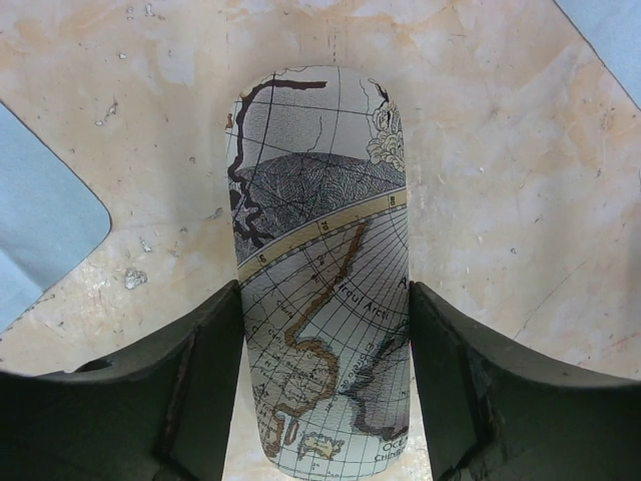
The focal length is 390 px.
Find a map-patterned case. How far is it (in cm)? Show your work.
Pixel: (316, 169)
Edge pixels: (239, 279), (407, 267)
Span in pixels = √((407 − 239)² + (279 − 267)²) = 168 px
Physical span ≈ 5.7 cm
Distance from the camera = focal length × physical span / span in pixels = 390 × 5.7 / 168 = 13.2 cm
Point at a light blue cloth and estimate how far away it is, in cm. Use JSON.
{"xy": [54, 220], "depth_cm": 15.0}
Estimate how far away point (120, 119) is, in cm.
14.6
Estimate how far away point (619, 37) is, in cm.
15.9
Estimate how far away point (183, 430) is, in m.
0.084
